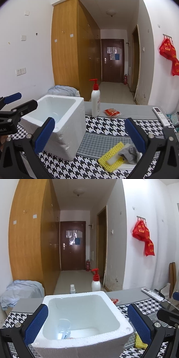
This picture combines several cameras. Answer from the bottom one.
- How far is the small spray bottle at column 72, row 289 from me, looking through this camera?
A) 0.4 m
B) 0.3 m
C) 0.2 m
D) 0.1 m
- A)
- Is the white foam box at column 102, row 344 nearer the camera than the spot at pixel column 60, row 207, or is it the reverse?
A) the white foam box at column 102, row 344
B) the spot at pixel column 60, row 207
- A)
- dist the white foam box at column 102, row 344 to the small spray bottle at column 72, row 289? No need to be exact.
- 0.3 m
- Between the spot at pixel column 67, row 267 and the spot at pixel column 60, row 207, what's the distance?
A) 1.2 m
B) 2.5 m
- B)
- Say whether the spot at pixel column 163, row 293 sits closer to the lens than the spot at pixel column 83, row 277 does.
A) Yes
B) No
- A)
- Which is farther away in this picture, the spot at pixel column 55, row 279 or the spot at pixel column 166, row 306?
A) the spot at pixel column 55, row 279
B) the spot at pixel column 166, row 306
- A)
- The spot at pixel column 118, row 227 is less than 2 m from camera, true?
A) Yes
B) No
- A)
- Distance of the spot at pixel column 67, row 267 from the lens?
A) 3.9 m
B) 7.9 m
- A)
